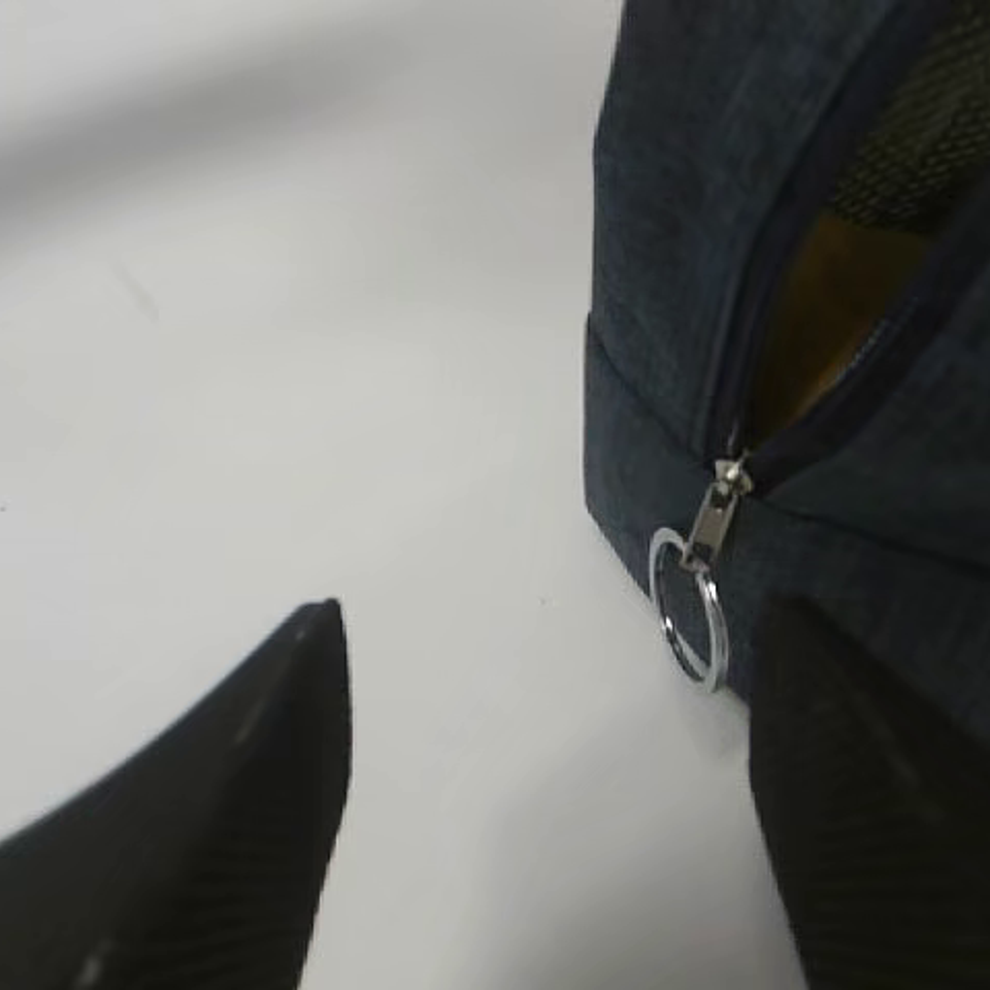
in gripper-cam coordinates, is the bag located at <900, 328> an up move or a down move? up
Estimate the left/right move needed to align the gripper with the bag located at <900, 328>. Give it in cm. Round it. 4 cm right
